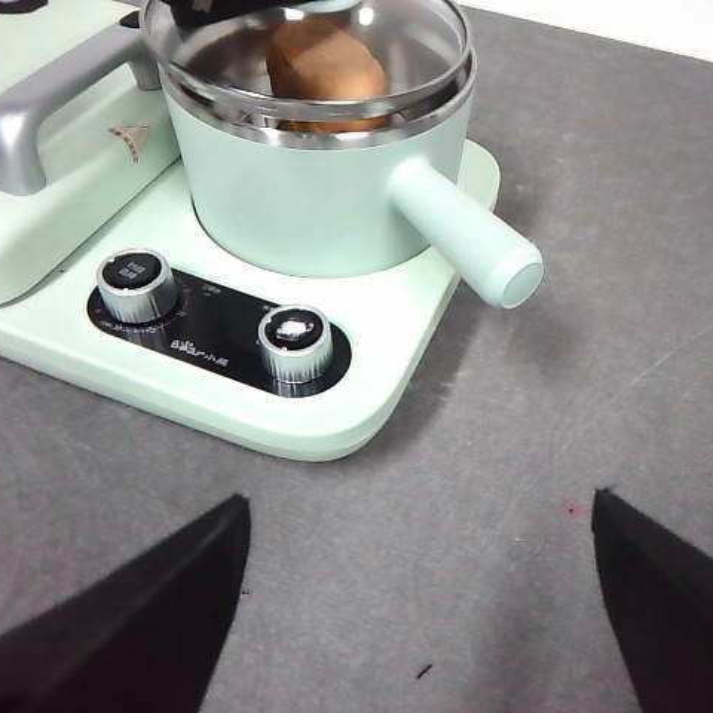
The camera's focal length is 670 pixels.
In the photo, does the potato at (323, 63) appear to the left of the hand? True or false?
True.

